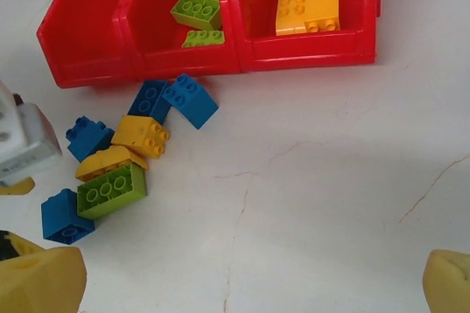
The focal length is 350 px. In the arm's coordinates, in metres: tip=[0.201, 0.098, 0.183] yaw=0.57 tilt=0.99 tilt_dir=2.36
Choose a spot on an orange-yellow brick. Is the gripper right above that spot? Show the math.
Orange-yellow brick: pixel (141, 134)
Where the gripper would land: (332, 300)
Gap right in the picture ≈ -0.162 m
Gap up in the picture ≈ 0.146 m
Picture right, in the arm's axes = (cos(yaw), sin(yaw)) = (cos(0.57), sin(0.57)) = (0.842, 0.540)
Picture up, in the arm's axes = (-sin(yaw), cos(yaw)) = (-0.540, 0.842)
Move = gap right × picture right + gap up × picture up = -0.162 × (0.842, 0.540) + 0.146 × (-0.540, 0.842) = (-0.215, 0.035) m
Goal = tip + move = (0.201, 0.098) + (-0.215, 0.035) = (-0.014, 0.133) m
Distance to move = √((-0.215)² + 0.035²) = 0.218 m
Lined up (within 0.02 m)? 0.218 ≥ 0.02, so no
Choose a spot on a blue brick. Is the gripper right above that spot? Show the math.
Blue brick: pixel (187, 96)
Where the gripper would land: (332, 300)
Gap right in the picture ≈ -0.111 m
Gap up in the picture ≈ 0.173 m
Picture right, in the arm's axes = (cos(yaw), sin(yaw)) = (cos(0.57), sin(0.57)) = (0.842, 0.540)
Picture up, in the arm's axes = (-sin(yaw), cos(yaw)) = (-0.540, 0.842)
Move = gap right × picture right + gap up × picture up = -0.111 × (0.842, 0.540) + 0.173 × (-0.540, 0.842) = (-0.187, 0.086) m
Goal = tip + move = (0.201, 0.098) + (-0.187, 0.086) = (0.014, 0.184) m
Distance to move = √((-0.187)² + 0.086²) = 0.206 m
Lined up (within 0.02 m)? 0.206 ≥ 0.02, so no
